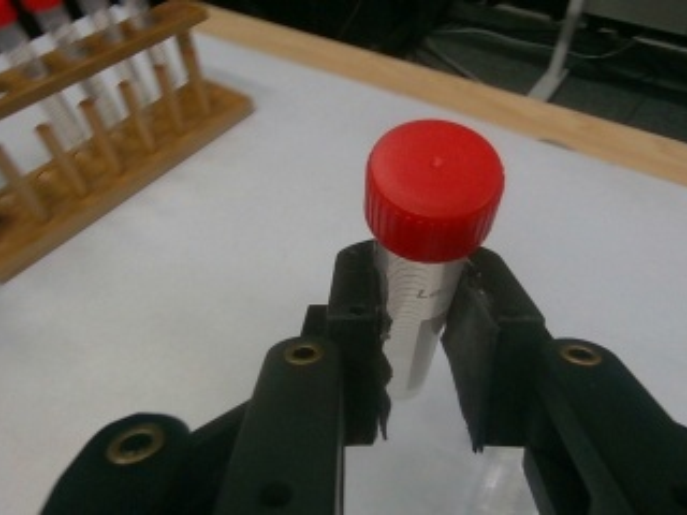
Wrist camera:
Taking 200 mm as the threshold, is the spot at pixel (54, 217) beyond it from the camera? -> Yes
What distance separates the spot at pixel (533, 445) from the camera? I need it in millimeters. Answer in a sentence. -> The spot at pixel (533, 445) has a depth from the camera of 76 mm.
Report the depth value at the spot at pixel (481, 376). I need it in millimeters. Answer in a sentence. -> In this image, the depth of the spot at pixel (481, 376) is roughly 78 mm.
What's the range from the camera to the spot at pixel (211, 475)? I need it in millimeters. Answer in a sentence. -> From where the picture was taken, the spot at pixel (211, 475) is about 65 mm away.
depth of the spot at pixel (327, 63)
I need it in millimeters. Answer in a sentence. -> The depth at the spot at pixel (327, 63) is 526 mm.
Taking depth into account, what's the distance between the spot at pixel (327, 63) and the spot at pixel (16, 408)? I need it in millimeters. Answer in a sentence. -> The actual distance between the spot at pixel (327, 63) and the spot at pixel (16, 408) is close to 433 mm.
